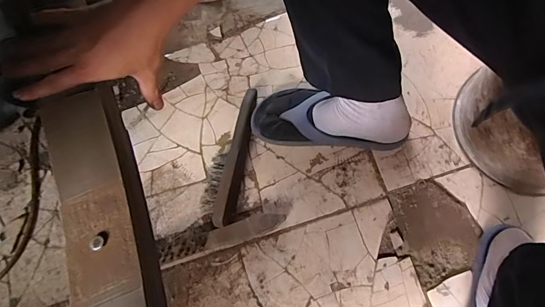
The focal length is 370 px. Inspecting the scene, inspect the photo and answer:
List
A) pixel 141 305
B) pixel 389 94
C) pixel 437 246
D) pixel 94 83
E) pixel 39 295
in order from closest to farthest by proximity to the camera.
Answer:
pixel 141 305 → pixel 94 83 → pixel 389 94 → pixel 437 246 → pixel 39 295

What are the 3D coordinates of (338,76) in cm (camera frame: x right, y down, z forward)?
(8.8, -10.2, 47.6)

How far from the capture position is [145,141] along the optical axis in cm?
67.2

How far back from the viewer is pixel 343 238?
56.0 cm

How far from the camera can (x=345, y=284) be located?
0.540 meters

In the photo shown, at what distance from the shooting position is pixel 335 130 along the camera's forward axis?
21.21 inches

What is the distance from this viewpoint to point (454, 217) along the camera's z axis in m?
0.543

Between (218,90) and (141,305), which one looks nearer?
(141,305)

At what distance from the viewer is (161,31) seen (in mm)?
349

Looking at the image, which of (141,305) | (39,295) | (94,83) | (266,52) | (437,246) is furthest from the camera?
(266,52)

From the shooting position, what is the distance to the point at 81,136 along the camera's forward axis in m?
0.394

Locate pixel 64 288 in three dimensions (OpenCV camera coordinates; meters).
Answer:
(-0.301, 0.196, 0.602)

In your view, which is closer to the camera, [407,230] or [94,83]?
[94,83]

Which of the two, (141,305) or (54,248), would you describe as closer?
(141,305)

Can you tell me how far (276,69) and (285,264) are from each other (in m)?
0.338

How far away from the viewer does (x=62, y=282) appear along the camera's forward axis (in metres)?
0.606

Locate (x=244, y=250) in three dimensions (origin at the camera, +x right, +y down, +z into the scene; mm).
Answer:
(-39, 146, 581)

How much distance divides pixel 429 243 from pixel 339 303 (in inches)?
6.34

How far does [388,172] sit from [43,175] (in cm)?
56.9

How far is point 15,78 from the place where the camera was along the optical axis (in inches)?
16.08

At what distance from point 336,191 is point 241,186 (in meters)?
0.156

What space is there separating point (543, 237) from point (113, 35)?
1.950 ft

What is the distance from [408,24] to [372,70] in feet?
0.848
